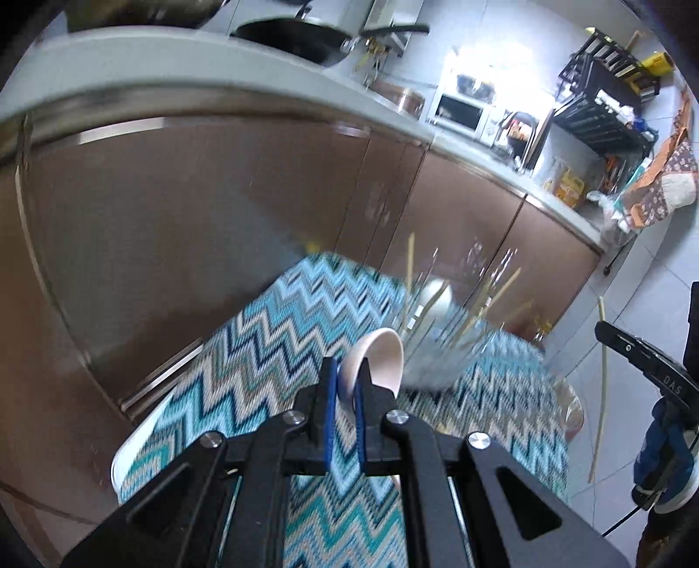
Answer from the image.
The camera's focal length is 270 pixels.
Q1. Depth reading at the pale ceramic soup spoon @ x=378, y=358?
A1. Looks like 13.6 cm.

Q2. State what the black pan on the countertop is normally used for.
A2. Cooking or frying food

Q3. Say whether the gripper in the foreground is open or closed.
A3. The gripper is nearly closed, with only a narrow gap between its fingers.

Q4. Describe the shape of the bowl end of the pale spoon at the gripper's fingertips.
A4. It is a rounded oval with a hollow, scooped inside.

